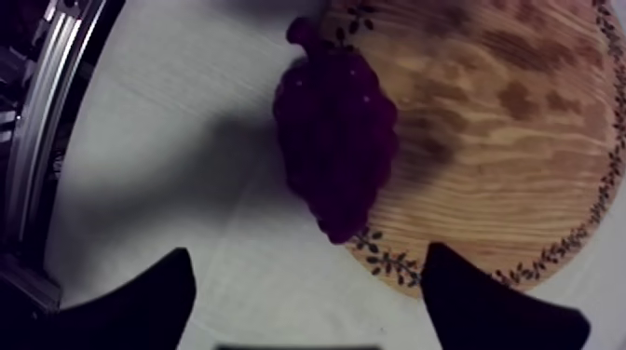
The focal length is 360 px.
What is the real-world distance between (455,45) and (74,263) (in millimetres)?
335

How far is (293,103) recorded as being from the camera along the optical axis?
173 millimetres

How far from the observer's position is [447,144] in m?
0.237

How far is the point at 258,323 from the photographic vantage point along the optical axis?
10.52 inches

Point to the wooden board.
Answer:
[503,140]

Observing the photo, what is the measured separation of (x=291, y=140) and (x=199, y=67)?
8.2 centimetres

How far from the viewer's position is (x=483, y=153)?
241mm

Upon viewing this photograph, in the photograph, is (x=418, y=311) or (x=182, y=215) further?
(x=418, y=311)

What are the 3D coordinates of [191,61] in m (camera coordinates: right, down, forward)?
(-0.082, -0.071, 0.208)

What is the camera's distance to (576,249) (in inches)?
10.48

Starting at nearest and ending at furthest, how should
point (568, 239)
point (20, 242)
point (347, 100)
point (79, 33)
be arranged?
point (347, 100), point (79, 33), point (20, 242), point (568, 239)

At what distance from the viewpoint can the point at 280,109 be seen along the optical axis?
0.178m

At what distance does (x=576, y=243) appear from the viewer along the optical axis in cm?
26.5

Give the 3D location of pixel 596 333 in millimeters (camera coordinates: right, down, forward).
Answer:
(343, 198, 327)

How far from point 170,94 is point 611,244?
1.392 ft

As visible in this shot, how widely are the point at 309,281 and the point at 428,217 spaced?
0.098 m

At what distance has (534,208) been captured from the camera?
25.8cm

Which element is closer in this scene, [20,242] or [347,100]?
[347,100]
